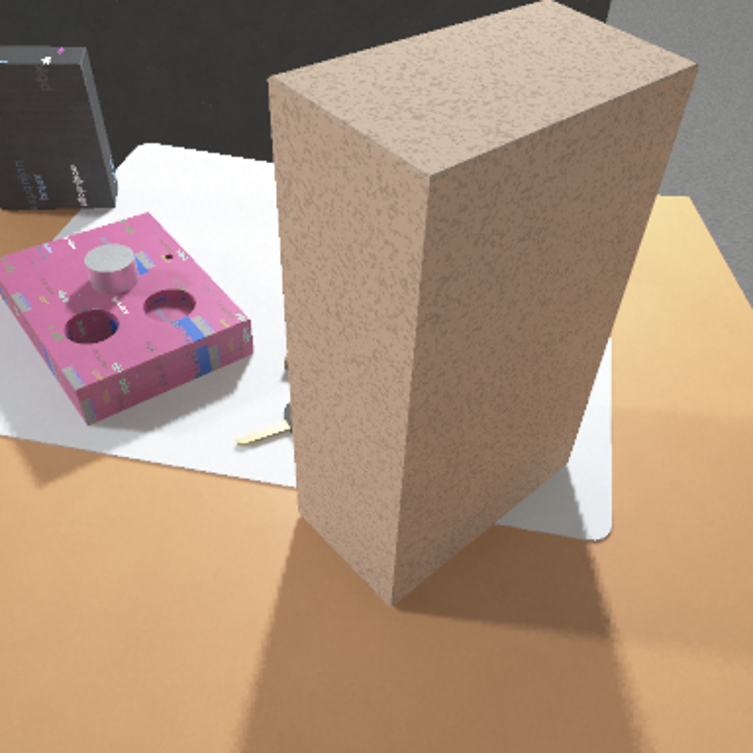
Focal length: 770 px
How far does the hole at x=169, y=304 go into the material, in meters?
0.006

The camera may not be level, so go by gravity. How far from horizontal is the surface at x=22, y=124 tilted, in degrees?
90

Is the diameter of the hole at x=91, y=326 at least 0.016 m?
yes

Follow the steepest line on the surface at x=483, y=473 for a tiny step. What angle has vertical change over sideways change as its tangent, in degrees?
90

